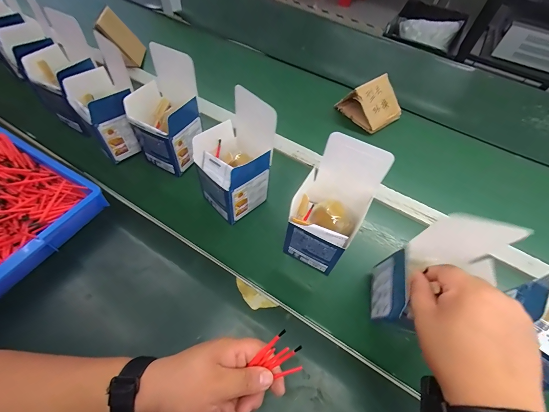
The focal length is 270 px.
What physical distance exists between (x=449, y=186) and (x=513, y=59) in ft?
5.195

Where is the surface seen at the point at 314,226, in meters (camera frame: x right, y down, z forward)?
(0.052, 0.027, 0.350)

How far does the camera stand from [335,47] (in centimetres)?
84.0

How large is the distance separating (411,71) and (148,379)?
0.867m

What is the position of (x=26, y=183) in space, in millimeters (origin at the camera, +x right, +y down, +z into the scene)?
(-374, -34, 408)

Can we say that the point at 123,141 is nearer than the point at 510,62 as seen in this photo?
Yes

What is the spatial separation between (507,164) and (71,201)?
0.834 metres

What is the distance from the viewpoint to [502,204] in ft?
1.999

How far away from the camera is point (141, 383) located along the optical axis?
25.3 centimetres

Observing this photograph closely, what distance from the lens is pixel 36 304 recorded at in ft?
1.212

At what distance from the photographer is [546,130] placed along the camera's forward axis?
638 millimetres

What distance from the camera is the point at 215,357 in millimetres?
274

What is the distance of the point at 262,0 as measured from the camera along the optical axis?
0.876 meters

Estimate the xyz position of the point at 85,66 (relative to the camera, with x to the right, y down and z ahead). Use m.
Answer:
(-0.315, -0.232, 0.451)

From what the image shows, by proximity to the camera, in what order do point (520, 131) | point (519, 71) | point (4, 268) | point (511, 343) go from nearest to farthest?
point (511, 343) → point (4, 268) → point (520, 131) → point (519, 71)

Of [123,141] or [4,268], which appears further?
[123,141]

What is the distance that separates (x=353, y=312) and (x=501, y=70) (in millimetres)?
1985

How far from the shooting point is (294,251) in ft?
1.338

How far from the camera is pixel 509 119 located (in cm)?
66.2

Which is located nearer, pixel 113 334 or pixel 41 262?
pixel 41 262

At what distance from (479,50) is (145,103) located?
6.836 feet

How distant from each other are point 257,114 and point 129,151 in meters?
0.280

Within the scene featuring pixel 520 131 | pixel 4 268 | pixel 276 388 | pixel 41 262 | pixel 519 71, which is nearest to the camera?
pixel 276 388
